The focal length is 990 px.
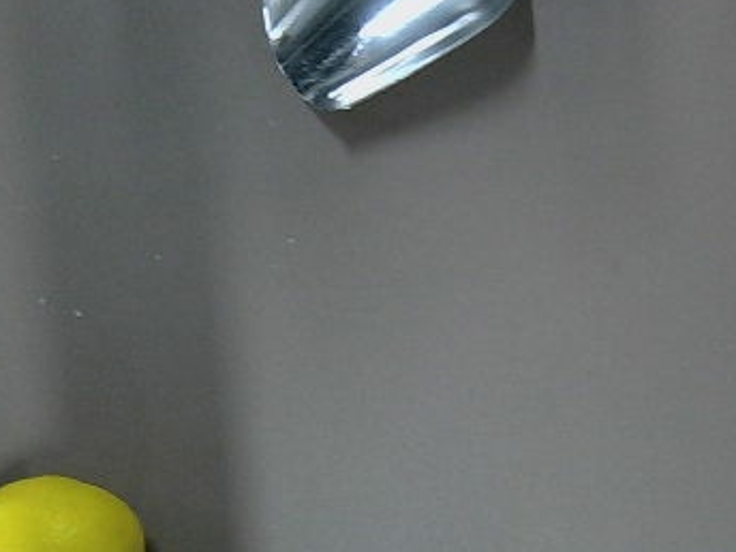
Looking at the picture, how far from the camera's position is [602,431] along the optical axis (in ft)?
1.67

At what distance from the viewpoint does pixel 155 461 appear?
0.52 meters

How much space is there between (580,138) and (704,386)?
0.482ft

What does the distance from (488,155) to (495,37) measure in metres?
0.06

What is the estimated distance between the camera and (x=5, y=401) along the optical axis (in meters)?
0.53

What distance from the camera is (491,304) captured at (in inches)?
20.42

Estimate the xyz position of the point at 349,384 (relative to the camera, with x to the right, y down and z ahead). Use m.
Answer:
(-0.010, 0.057, 0.520)

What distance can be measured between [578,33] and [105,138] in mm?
255

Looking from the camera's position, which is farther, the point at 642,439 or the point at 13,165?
the point at 13,165

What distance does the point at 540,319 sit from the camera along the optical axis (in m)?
0.52

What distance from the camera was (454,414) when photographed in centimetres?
51.4

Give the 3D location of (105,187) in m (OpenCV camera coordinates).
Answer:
(-0.136, -0.046, 0.540)

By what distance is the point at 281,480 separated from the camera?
0.52 metres

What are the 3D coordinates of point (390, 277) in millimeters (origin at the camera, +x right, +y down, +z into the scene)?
(12, 1, 524)

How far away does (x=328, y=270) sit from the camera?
20.74 inches

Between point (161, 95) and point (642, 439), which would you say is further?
point (161, 95)

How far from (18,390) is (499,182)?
0.28 metres

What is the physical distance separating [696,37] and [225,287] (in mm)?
282

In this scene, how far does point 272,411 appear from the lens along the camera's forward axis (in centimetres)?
52.1

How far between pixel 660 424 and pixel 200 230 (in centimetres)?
26.3
